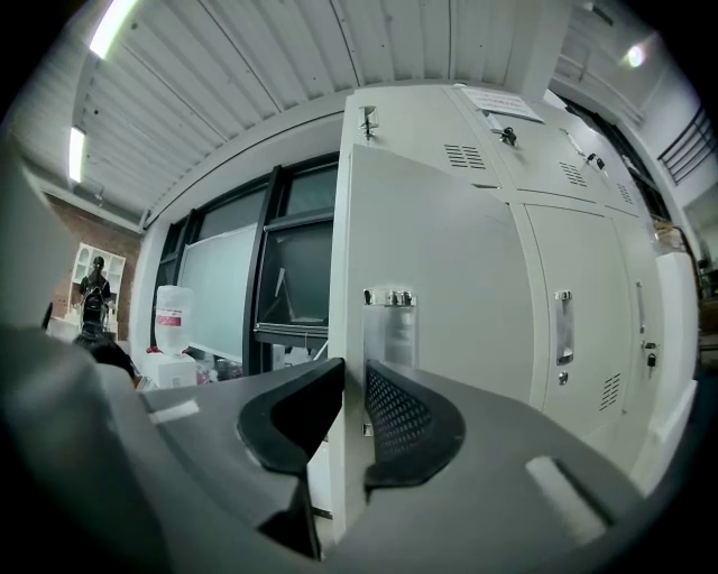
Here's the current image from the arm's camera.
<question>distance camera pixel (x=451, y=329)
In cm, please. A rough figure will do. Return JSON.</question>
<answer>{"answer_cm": 13}</answer>
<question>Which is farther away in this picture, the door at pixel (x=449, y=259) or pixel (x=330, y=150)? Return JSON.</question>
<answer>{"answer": "pixel (x=330, y=150)"}</answer>
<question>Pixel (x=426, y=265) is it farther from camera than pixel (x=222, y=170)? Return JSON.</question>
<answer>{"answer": false}</answer>
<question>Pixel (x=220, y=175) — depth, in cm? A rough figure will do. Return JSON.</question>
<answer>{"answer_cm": 137}</answer>
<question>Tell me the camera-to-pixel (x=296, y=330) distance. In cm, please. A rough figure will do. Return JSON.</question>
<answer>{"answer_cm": 99}</answer>
